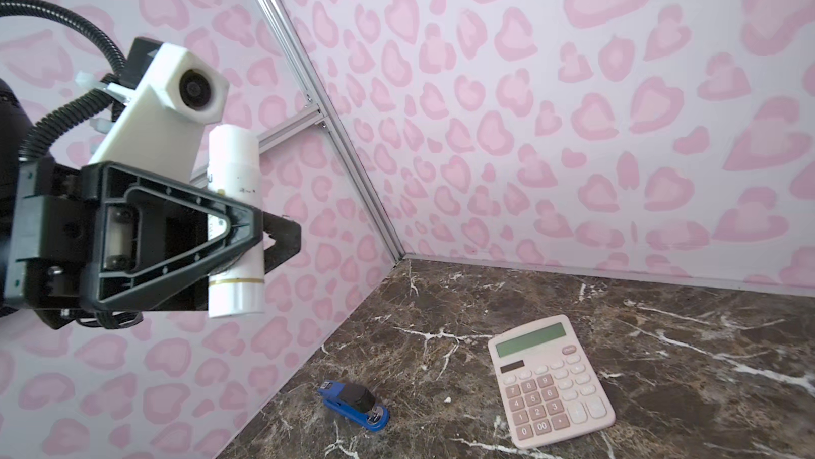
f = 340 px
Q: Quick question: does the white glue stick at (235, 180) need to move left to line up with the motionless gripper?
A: No
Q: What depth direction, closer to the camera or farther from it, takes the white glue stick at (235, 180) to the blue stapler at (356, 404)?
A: Farther
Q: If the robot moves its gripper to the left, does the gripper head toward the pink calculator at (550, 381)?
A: No
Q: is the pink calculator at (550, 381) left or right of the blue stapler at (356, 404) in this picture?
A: Right
